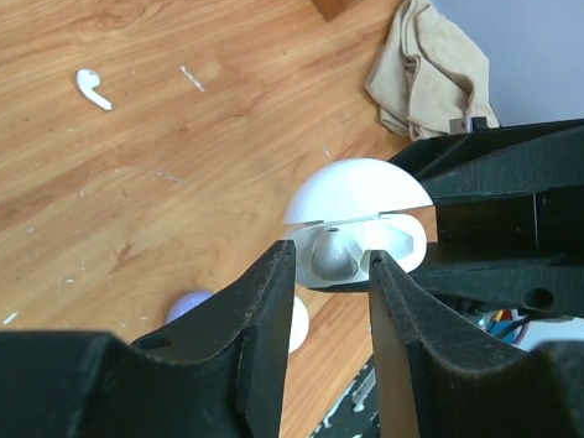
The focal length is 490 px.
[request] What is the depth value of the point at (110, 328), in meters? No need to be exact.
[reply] 0.33 meters.
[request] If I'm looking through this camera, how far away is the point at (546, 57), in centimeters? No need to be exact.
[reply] 65 centimeters.
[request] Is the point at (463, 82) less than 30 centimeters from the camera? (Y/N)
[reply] N.
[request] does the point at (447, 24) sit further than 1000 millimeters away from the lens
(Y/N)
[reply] N.
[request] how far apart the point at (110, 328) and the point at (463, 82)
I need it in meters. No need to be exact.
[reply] 0.44 meters.
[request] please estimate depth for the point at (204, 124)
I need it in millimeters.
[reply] 403 millimeters.
